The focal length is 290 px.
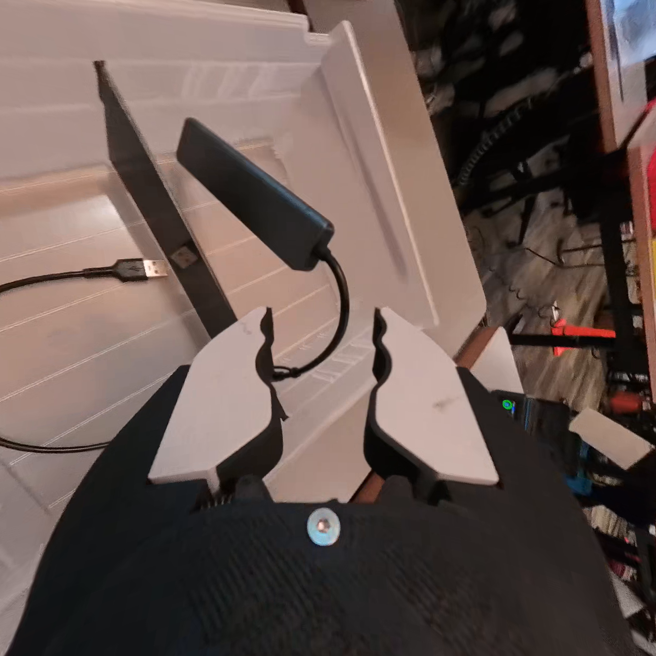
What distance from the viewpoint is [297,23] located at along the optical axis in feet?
0.51

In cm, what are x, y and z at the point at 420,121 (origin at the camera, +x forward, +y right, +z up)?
(38.6, 12.5, 27.8)

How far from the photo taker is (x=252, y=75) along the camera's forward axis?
174mm

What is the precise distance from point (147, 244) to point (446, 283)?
1.248ft

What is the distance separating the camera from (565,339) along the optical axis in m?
1.78

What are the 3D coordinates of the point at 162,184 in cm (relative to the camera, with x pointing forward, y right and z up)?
(13.7, -8.0, 6.9)

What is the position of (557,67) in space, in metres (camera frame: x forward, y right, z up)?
(1.077, 0.856, 0.972)

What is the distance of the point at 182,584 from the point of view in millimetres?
43

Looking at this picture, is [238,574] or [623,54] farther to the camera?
[623,54]

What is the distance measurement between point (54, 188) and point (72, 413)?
139 mm

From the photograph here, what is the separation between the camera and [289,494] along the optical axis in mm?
271

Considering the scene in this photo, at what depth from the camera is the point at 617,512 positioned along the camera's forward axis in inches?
91.61

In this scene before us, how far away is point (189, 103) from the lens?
171mm

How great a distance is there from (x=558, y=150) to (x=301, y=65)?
6.397ft

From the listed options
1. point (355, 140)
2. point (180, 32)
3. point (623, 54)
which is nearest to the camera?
point (180, 32)

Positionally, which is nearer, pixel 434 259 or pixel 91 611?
pixel 91 611

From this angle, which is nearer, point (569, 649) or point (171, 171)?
point (569, 649)

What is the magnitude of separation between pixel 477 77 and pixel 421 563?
2193mm

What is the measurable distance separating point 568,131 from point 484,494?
185.3cm

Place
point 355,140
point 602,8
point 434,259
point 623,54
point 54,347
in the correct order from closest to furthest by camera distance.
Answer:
point 54,347 → point 355,140 → point 434,259 → point 602,8 → point 623,54

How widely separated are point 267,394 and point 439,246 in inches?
15.90

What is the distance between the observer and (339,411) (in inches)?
6.90

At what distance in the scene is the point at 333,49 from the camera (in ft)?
0.60
